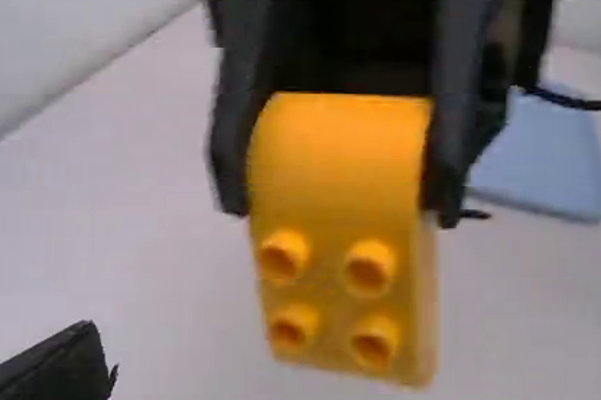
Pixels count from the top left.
To fit around the yellow block @ x=343, y=234, the fingers should spread 3.3 centimeters.
The length of the yellow block @ x=343, y=234 is about 5.3 centimeters.
The yellow block @ x=343, y=234 lies at roughly 9.8 centimeters from the camera.
